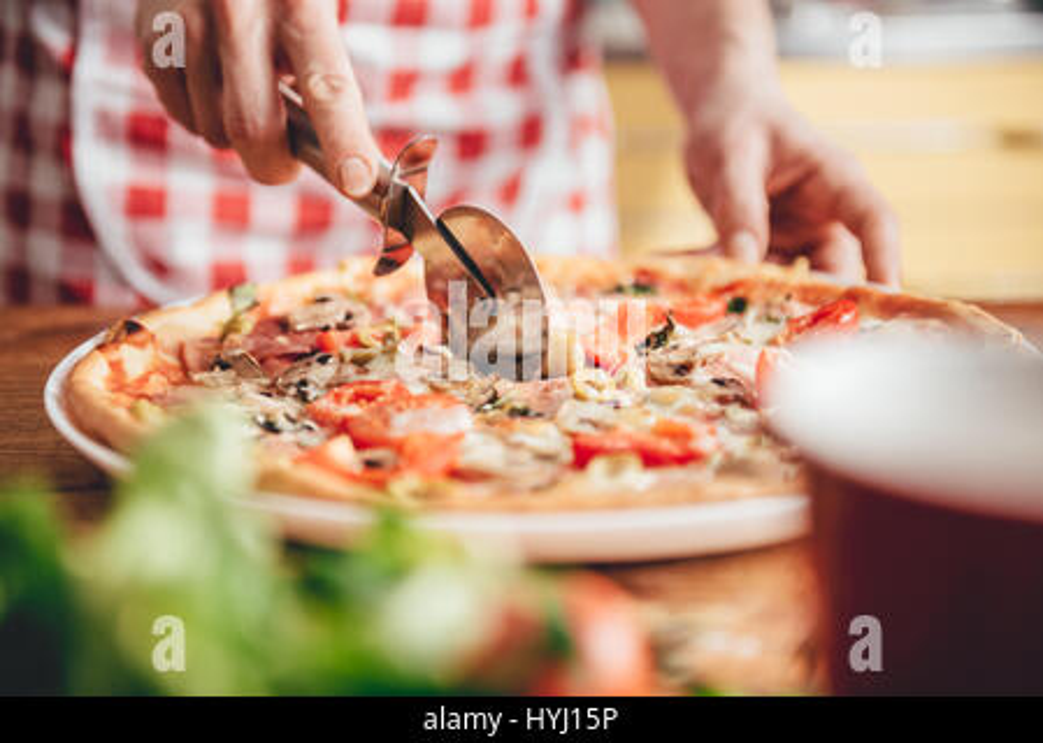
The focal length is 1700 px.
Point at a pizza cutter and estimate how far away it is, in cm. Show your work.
Position in the image: (437, 240)
Edge pixels: (282, 91), (547, 344)
Size in pixels = sqrt((547 - 282)**2 + (344 - 91)**2) = 366 px
Real size ~ 13.1 cm
Distance = focal length * real size / size in pixels = 1700 * 13.1 / 366 = 60.8 cm
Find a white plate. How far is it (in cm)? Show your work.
Position in the image: (505, 530)
Edge pixels: (59, 433), (804, 530)
Size in pixels = sqrt((804 - 59)**2 + (530 - 433)**2) = 751 px
Real size ~ 19.7 cm
Distance = focal length * real size / size in pixels = 1700 * 19.7 / 751 = 44.6 cm
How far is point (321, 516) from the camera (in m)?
0.445
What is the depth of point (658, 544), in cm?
44.8
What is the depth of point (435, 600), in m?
0.339
